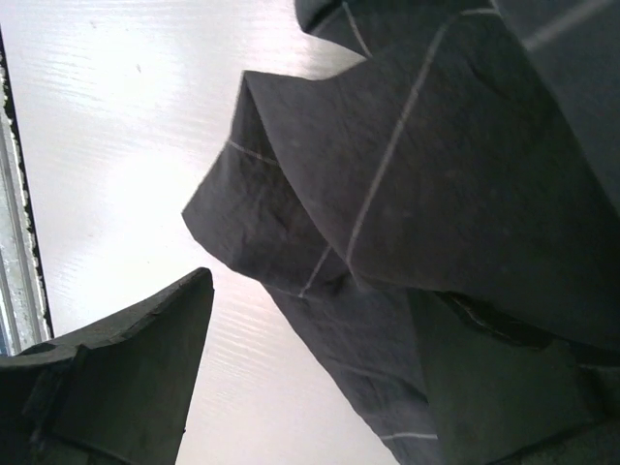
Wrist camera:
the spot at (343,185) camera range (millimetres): 117
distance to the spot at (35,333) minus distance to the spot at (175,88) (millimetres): 117
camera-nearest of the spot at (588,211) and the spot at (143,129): spot at (588,211)
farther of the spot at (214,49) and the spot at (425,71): spot at (214,49)
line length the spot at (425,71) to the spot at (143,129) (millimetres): 142
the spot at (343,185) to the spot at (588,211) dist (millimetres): 67
